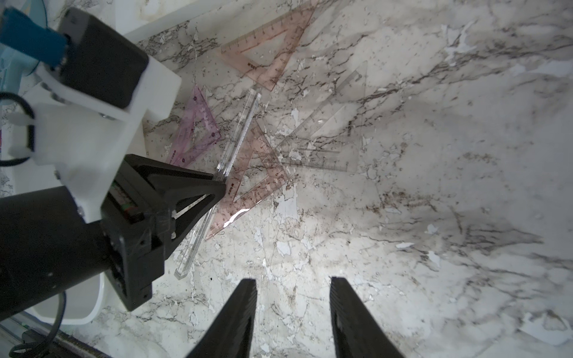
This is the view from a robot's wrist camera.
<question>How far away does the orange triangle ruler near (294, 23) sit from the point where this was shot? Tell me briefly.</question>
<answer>Roughly 0.187m.</answer>
